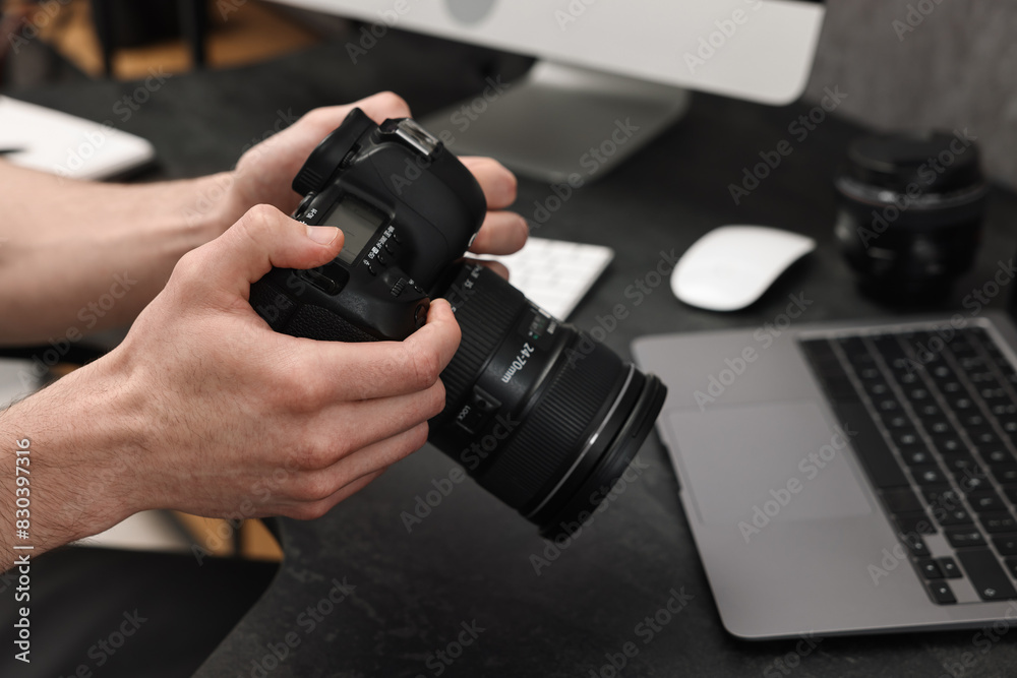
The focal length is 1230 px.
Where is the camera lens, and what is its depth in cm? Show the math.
Pixel: (537, 405)
Edges: (452, 272), (600, 500)
Apparent size = √((600 - 452)² + (500 - 272)²) = 272 px
Real size ≈ 11.6 cm
Depth = focal length · real size / apparent size = 1230 · 11.6 / 272 = 52.5 cm
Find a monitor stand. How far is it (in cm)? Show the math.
Pixel: (560, 122)
Edges: (428, 130), (684, 110)
Apparent size = √((684 - 428)² + (130 - 110)²) = 257 px
Real size ≈ 18.1 cm
Depth = focal length · real size / apparent size = 1230 · 18.1 / 257 = 86.6 cm
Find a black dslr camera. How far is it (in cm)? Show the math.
Pixel: (506, 347)
Edges: (311, 155), (607, 490)
Apparent size = √((607 - 311)² + (490 - 155)²) = 447 px
Real size ≈ 19.0 cm
Depth = focal length · real size / apparent size = 1230 · 19.0 / 447 = 52.3 cm
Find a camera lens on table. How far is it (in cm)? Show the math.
Pixel: (911, 211)
Edges: (895, 301), (923, 132)
Apparent size = √((923 - 895)² + (301 - 132)²) = 171 px
Real size ≈ 9.2 cm
Depth = focal length · real size / apparent size = 1230 · 9.2 / 171 = 66.2 cm
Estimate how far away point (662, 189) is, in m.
0.807
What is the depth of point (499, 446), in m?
0.521
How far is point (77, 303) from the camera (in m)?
0.666
